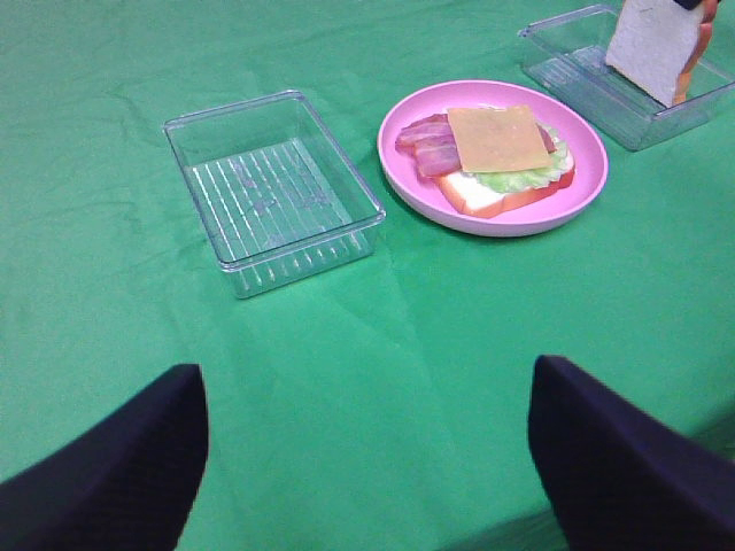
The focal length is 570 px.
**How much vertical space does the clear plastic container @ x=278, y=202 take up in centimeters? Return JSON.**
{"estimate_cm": 5.0}

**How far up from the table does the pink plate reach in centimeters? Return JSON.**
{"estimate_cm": 3.1}

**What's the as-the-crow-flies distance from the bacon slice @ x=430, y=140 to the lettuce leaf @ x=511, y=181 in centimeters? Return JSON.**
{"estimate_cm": 8.7}

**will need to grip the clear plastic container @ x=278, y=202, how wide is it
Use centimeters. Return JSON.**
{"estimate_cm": 13.9}

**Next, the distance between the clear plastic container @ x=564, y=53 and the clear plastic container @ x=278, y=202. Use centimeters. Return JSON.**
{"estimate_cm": 42.4}

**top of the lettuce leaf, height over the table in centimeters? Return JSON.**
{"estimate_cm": 2.8}

